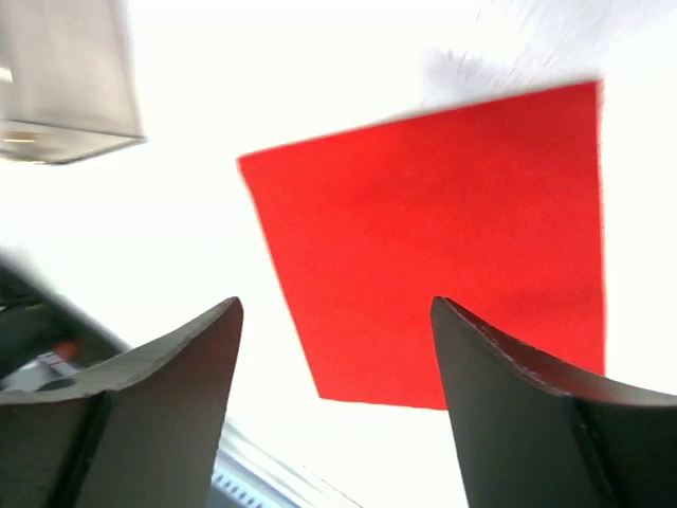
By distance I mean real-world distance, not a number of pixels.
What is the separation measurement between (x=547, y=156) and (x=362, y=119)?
3.88 inches

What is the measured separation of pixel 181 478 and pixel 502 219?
0.636 feet

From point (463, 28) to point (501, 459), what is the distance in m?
0.189

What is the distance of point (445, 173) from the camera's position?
0.225m

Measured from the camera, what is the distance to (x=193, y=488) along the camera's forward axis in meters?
0.101

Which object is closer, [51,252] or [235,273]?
[235,273]

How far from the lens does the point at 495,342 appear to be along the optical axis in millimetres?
101

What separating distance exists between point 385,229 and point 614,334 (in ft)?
0.461

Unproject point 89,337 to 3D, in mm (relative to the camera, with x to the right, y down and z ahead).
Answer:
(-264, 82, 431)

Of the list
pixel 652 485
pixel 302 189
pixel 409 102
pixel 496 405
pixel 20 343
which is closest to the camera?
pixel 652 485

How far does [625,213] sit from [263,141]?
205mm

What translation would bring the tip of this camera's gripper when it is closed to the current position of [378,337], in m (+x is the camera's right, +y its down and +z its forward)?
(0.028, 0.037, 0.142)

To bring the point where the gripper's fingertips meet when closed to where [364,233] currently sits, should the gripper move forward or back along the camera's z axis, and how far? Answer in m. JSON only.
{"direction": "forward", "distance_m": 0.111}

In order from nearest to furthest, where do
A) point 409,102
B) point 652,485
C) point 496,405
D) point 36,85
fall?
point 652,485
point 496,405
point 409,102
point 36,85

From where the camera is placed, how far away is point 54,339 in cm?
43.4

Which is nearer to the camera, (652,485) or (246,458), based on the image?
(652,485)

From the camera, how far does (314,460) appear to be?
0.385 m

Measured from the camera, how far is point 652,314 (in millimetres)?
215

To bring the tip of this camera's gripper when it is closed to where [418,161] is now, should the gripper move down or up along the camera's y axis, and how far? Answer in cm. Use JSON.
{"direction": "up", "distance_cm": 7.2}

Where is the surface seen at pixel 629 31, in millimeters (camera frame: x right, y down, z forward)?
(123, -97, 173)

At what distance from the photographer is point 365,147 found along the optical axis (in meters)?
0.237

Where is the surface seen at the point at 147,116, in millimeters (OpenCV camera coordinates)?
(-136, -101, 290)

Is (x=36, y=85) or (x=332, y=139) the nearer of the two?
(x=332, y=139)

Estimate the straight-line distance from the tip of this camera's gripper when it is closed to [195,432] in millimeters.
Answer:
64

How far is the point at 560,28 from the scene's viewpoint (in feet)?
0.595

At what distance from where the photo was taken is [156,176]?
1.019 feet

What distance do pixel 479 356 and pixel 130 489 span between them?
0.080 m
